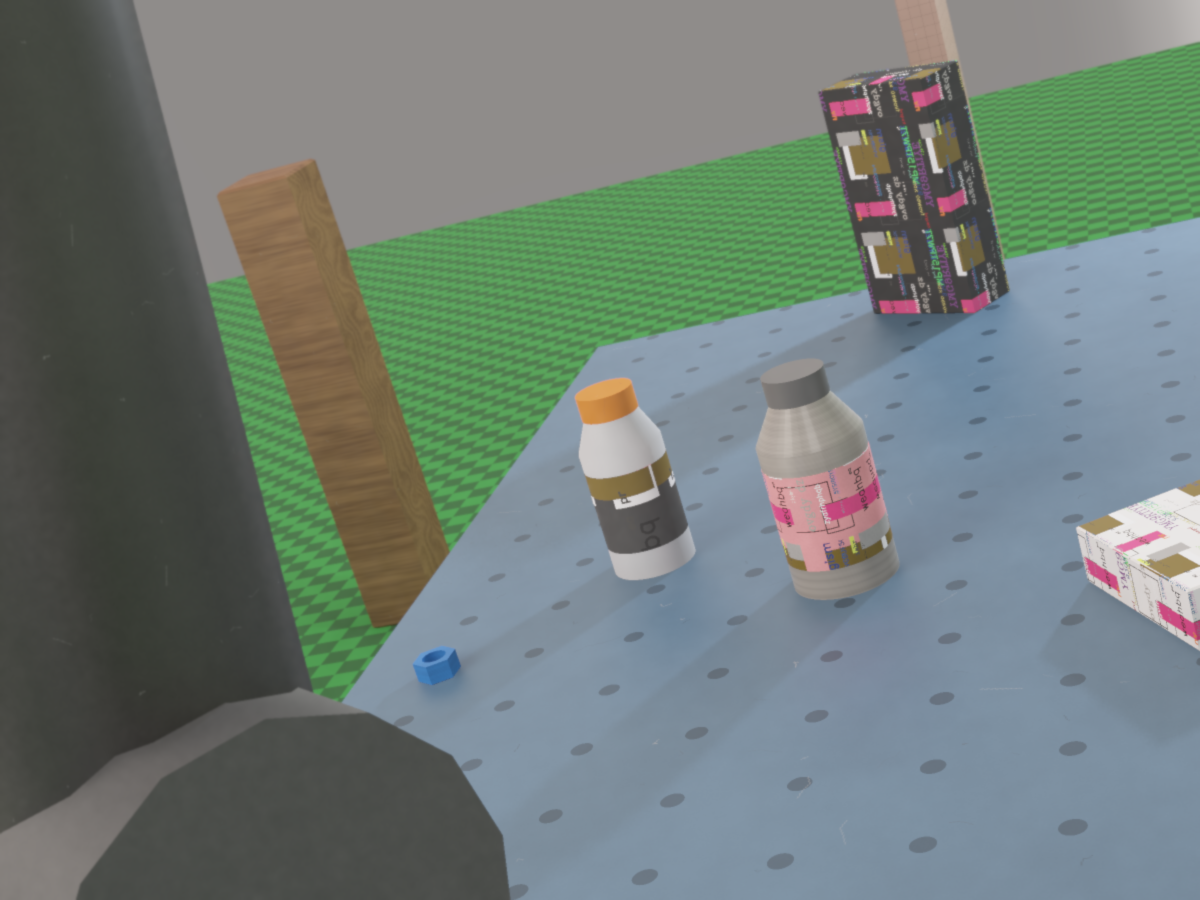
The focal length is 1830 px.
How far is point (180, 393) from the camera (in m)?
0.372
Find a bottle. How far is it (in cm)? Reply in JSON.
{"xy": [823, 486], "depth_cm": 83.7}
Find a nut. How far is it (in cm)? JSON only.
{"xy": [436, 665], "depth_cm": 89.5}
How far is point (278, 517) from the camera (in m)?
3.401
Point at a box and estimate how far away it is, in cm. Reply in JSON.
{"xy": [915, 189], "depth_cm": 119.8}
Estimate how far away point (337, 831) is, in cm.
37.8
